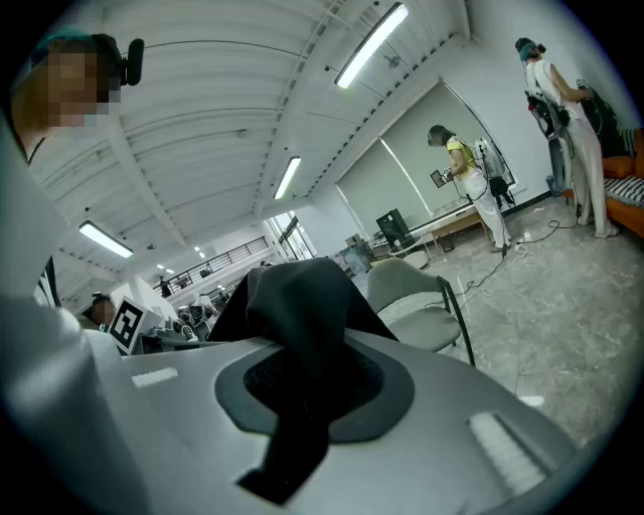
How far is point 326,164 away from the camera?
3.676m

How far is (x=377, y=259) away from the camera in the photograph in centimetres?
373.8

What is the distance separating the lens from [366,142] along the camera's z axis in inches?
114.67

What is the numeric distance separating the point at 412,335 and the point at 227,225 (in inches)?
169.05

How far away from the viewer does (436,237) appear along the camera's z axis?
227.2 centimetres

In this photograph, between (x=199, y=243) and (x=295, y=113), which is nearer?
(x=295, y=113)

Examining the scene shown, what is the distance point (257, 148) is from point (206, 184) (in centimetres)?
103.8

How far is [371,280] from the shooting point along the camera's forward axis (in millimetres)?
1031

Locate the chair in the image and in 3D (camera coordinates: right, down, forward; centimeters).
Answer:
(423, 329), at (54.2, 39.2, 66.1)

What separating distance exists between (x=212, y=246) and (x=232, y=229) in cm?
358.3

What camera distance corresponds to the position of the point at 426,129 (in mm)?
2073

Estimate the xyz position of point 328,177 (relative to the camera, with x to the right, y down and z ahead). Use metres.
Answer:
(0.264, -2.207, 4.102)

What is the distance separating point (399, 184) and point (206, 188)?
3.842 meters

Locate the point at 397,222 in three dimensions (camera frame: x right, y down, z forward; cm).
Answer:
(153.5, -61.9, 275.9)

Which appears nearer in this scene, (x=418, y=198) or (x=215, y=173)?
(x=215, y=173)

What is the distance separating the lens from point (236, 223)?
3759 mm

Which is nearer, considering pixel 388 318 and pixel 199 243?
pixel 388 318

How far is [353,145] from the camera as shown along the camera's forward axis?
10.220ft
